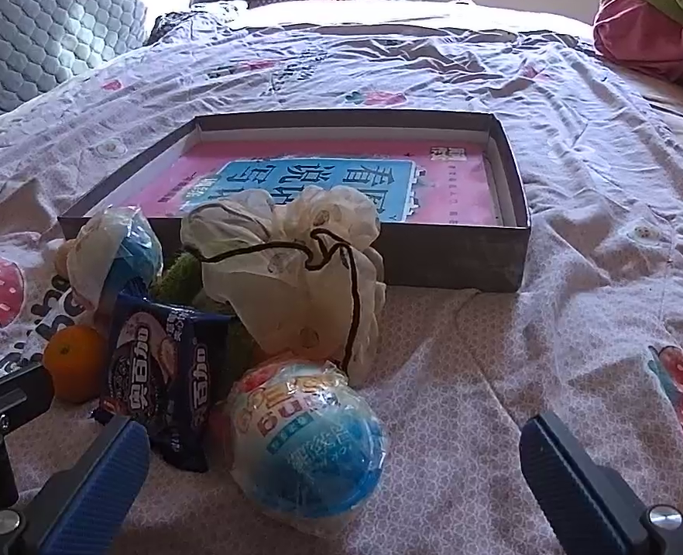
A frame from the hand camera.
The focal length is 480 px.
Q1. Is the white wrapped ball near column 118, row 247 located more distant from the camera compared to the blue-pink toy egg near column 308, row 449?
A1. yes

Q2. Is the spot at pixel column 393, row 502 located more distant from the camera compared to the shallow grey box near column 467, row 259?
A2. no

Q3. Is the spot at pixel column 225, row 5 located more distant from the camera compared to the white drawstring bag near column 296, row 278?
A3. yes

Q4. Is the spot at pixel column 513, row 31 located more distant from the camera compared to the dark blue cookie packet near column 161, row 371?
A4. yes

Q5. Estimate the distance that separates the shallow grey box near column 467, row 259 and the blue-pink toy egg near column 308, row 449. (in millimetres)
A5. 147 millimetres

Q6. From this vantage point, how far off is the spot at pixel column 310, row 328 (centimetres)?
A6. 18 centimetres

